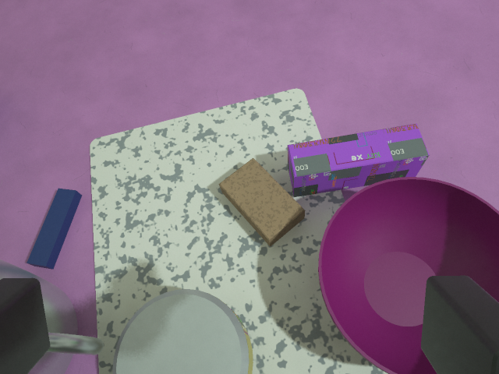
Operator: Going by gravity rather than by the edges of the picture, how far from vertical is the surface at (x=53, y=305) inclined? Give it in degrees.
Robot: 3
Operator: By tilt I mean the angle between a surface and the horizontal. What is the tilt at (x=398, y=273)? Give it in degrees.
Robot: 0
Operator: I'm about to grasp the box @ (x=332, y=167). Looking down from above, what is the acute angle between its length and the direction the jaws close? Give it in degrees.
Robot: 8
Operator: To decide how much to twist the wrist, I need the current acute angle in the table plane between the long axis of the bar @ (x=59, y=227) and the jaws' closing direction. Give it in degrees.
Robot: 80
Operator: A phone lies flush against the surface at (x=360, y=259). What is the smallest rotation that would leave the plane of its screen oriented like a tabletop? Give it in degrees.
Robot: 35
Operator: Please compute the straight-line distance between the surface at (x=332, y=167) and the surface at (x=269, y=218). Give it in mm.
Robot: 59
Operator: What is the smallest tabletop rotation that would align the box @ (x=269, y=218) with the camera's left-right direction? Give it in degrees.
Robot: 51
